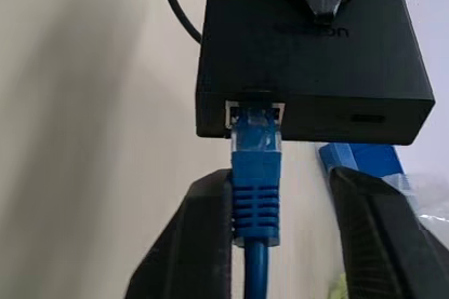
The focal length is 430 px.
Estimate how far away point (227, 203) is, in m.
0.083
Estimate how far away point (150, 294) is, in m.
0.064
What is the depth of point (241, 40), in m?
0.110
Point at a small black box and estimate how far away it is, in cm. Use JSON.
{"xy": [347, 79], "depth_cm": 10.8}
